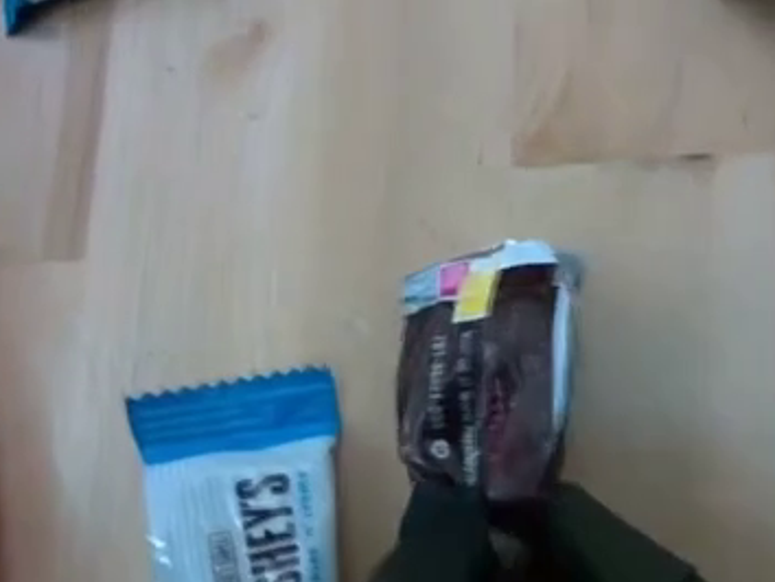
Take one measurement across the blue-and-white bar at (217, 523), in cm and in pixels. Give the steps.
Actual size ≈ 2.7 cm
Opposite edges: (148, 533), (337, 506)
Size in the image = √((337 − 148)² + (533 − 506)²) = 191 px
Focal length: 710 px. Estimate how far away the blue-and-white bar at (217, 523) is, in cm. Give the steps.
Distance = focal length × actual size ÷ size in the image = 710 × 2.7 ÷ 191 = 10.0 cm
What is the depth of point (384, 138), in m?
0.116
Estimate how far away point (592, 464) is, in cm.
10.2
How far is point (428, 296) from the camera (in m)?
0.104
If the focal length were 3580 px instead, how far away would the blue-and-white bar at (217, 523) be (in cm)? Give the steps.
Distance = focal length × actual size ÷ size in the image = 3580 × 2.7 ÷ 191 = 50.6 cm
